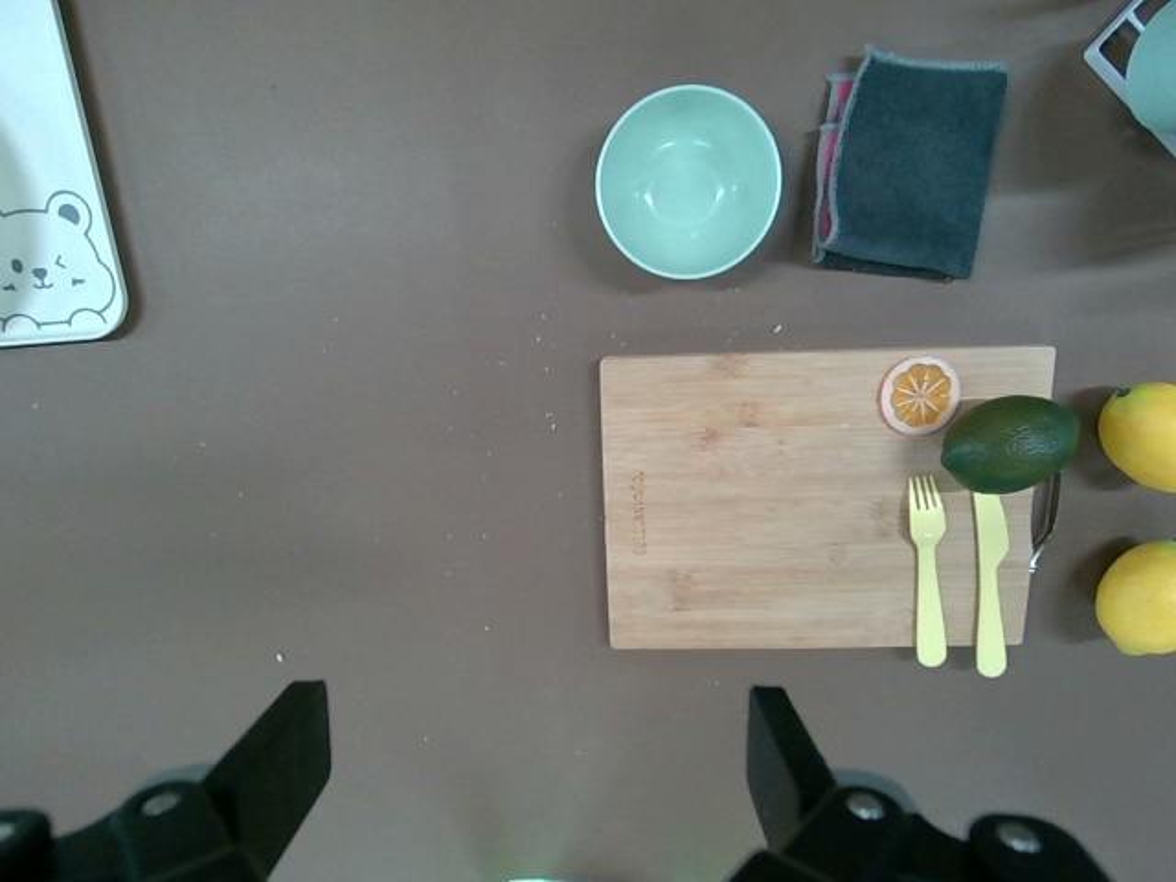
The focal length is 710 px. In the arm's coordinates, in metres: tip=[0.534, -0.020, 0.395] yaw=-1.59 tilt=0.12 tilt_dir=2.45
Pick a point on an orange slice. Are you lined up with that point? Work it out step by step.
Orange slice: pixel (921, 386)
Where the gripper would land: (610, 417)
Gap right in the picture ≈ 0.226 m
Gap up in the picture ≈ 0.022 m
Picture right, in the arm's axes = (cos(yaw), sin(yaw)) = (cos(-1.59), sin(-1.59)) = (-0.019, -1.000)
Picture up, in the arm's axes = (-sin(yaw), cos(yaw)) = (1.000, -0.019)
Move = gap right × picture right + gap up × picture up = 0.226 × (-0.019, -1.000) + 0.022 × (1.000, -0.019) = (0.018, -0.226) m
New position = tip + move = (0.534, -0.020) + (0.018, -0.226) = (0.552, -0.246) m
Length of the move = √(0.018² + (-0.226)²) = 0.227 m
Lined up (within 0.02 m)? 0.227 ≥ 0.02, so no
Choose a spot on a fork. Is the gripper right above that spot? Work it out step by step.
Fork: pixel (928, 522)
Where the gripper would land: (610, 417)
Gap right in the picture ≈ 0.238 m
Gap up in the picture ≈ -0.079 m
Picture right, in the arm's axes = (cos(yaw), sin(yaw)) = (cos(-1.59), sin(-1.59)) = (-0.019, -1.000)
Picture up, in the arm's axes = (-sin(yaw), cos(yaw)) = (1.000, -0.019)
Move = gap right × picture right + gap up × picture up = 0.238 × (-0.019, -1.000) + (-0.079) × (1.000, -0.019) = (-0.084, -0.236) m
New position = tip + move = (0.534, -0.020) + (-0.084, -0.236) = (0.450, -0.256) m
Length of the move = √((-0.084)² + (-0.236)²) = 0.251 m
Lined up (within 0.02 m)? 0.251 ≥ 0.02, so no
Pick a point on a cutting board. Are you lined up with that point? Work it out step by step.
Cutting board: pixel (757, 469)
Where the gripper would land: (610, 417)
Gap right in the picture ≈ 0.111 m
Gap up in the picture ≈ -0.041 m
Picture right, in the arm's axes = (cos(yaw), sin(yaw)) = (cos(-1.59), sin(-1.59)) = (-0.019, -1.000)
Picture up, in the arm's axes = (-sin(yaw), cos(yaw)) = (1.000, -0.019)
Move = gap right × picture right + gap up × picture up = 0.111 × (-0.019, -1.000) + (-0.041) × (1.000, -0.019) = (-0.043, -0.110) m
New position = tip + move = (0.534, -0.020) + (-0.043, -0.110) = (0.491, -0.130) m
Length of the move = √((-0.043)² + (-0.110)²) = 0.118 m
Lined up (within 0.02 m)? 0.118 ≥ 0.02, so no
